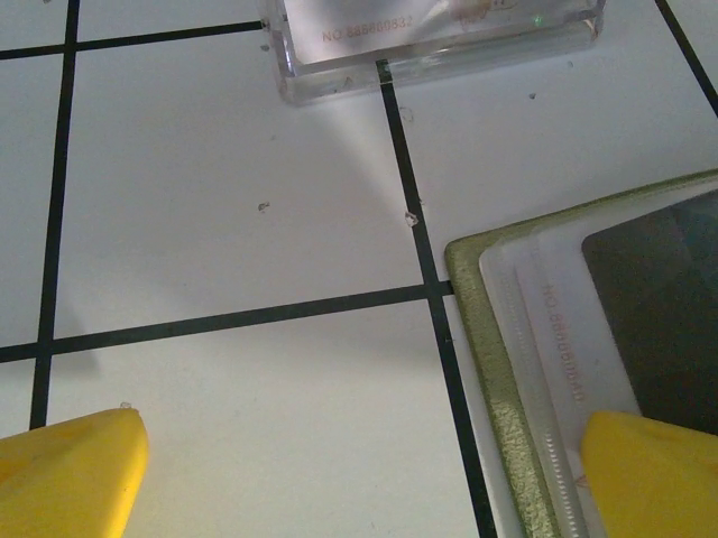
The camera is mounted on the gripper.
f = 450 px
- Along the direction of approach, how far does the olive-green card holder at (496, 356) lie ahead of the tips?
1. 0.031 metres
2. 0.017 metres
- 2
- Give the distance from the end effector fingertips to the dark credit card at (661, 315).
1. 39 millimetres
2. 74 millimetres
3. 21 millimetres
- 2
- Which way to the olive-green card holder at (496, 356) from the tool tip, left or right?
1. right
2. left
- 1
